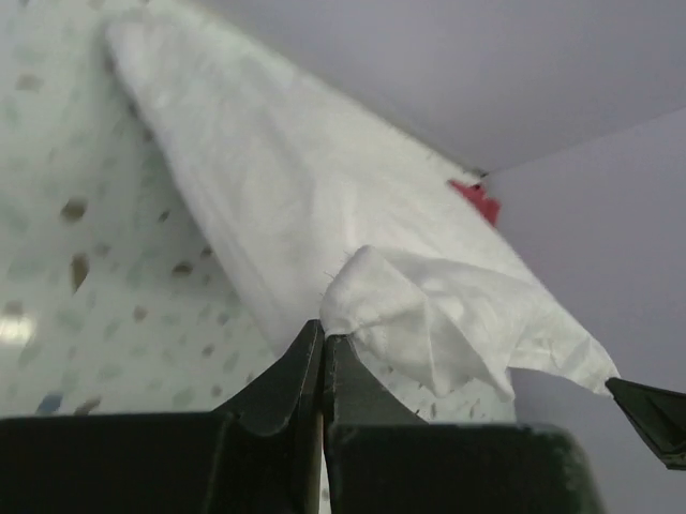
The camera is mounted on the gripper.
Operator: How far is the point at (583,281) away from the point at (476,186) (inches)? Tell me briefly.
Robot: ~10.9 inches
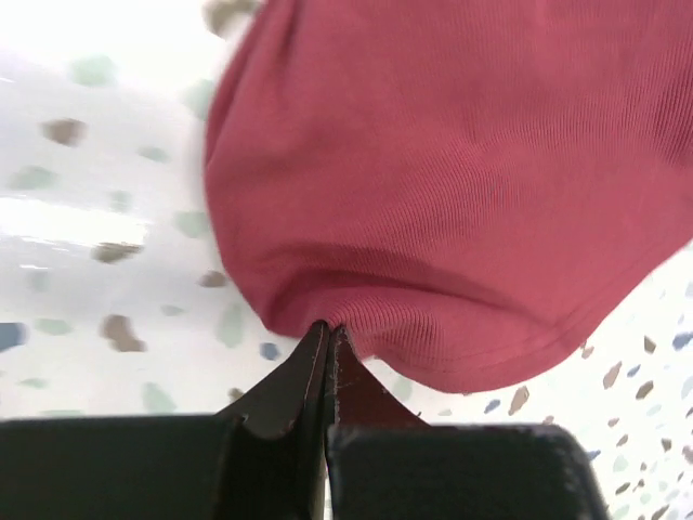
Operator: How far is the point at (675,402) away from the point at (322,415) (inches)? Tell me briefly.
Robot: ~13.4 inches
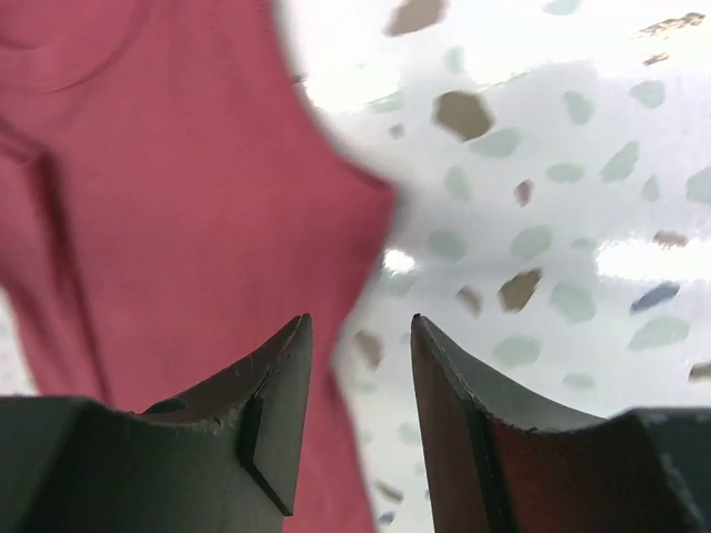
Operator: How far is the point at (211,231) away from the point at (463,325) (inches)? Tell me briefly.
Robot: ~5.1 inches
